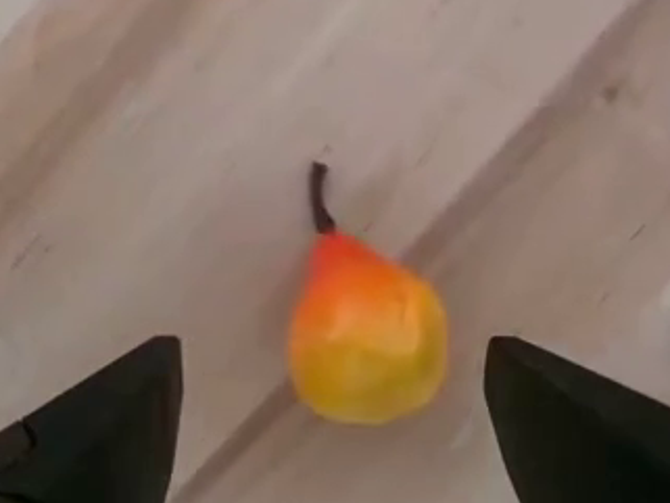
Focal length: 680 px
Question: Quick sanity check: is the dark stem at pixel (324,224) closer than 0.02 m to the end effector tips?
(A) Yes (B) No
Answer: B

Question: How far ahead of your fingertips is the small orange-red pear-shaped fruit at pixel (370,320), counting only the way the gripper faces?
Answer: 0.9 cm

